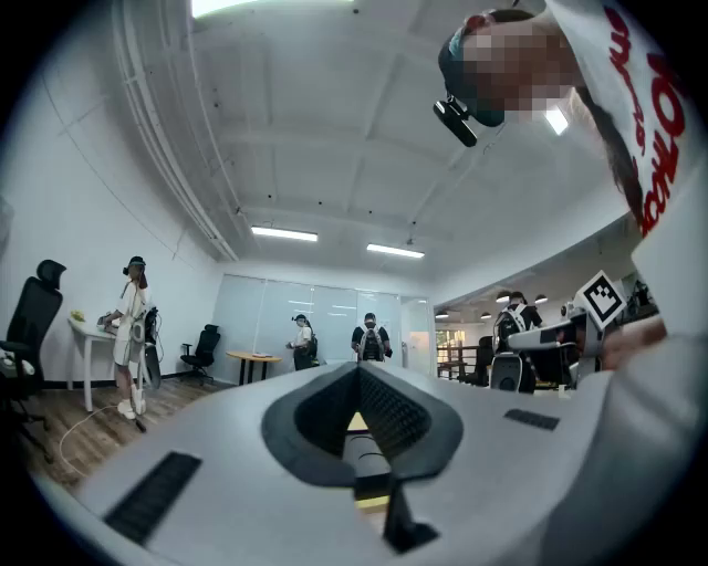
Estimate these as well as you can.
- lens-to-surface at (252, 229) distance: 2.40 meters
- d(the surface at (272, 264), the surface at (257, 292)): 0.71 meters
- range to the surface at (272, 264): 3.50 meters
